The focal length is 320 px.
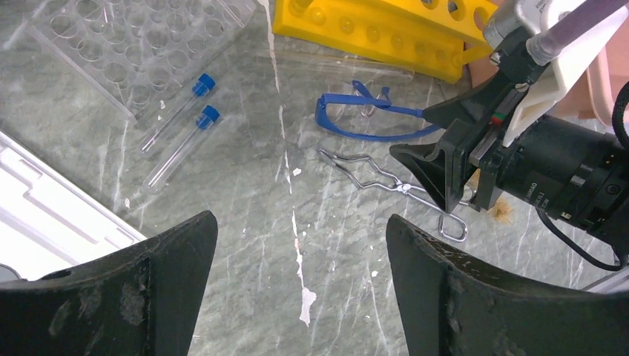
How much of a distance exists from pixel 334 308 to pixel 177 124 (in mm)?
231

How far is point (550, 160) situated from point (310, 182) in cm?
19.2

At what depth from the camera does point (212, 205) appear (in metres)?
0.275

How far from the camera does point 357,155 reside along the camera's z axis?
33.7cm

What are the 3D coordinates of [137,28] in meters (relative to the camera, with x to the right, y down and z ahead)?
(-0.138, -0.119, 0.249)

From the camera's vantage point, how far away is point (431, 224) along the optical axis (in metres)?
0.381

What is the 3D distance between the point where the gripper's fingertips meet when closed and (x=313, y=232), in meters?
0.170

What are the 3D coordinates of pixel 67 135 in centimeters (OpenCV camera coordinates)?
(-17.9, -3.3, 23.1)

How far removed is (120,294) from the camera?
7.5 centimetres

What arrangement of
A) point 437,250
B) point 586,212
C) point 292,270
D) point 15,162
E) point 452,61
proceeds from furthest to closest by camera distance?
point 452,61 → point 292,270 → point 15,162 → point 586,212 → point 437,250

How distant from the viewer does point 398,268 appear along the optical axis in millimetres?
126

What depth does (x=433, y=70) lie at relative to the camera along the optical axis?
364mm

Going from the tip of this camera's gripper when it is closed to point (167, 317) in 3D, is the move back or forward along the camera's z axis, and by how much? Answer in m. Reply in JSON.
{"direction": "back", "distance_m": 0.050}

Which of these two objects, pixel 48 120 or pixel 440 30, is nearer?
pixel 48 120

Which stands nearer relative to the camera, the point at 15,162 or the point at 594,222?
the point at 594,222

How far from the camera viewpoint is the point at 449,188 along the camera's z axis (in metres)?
0.228

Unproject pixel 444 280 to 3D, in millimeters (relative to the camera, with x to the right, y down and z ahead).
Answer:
(34, 26, 82)

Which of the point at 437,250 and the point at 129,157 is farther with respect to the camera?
the point at 129,157

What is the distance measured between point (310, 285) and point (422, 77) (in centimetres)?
26.5

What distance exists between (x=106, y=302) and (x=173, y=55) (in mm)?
240

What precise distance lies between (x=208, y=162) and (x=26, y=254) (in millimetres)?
136

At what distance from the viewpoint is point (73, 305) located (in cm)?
6.1

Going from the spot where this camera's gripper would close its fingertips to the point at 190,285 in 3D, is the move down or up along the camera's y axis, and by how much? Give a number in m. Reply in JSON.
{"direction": "down", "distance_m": 0.022}

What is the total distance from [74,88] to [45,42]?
3.5 cm

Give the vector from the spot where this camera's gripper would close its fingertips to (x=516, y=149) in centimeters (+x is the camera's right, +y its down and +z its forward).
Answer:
(12.9, -3.6, 4.3)

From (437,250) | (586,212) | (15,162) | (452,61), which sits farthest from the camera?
(452,61)

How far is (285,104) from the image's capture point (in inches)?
11.92
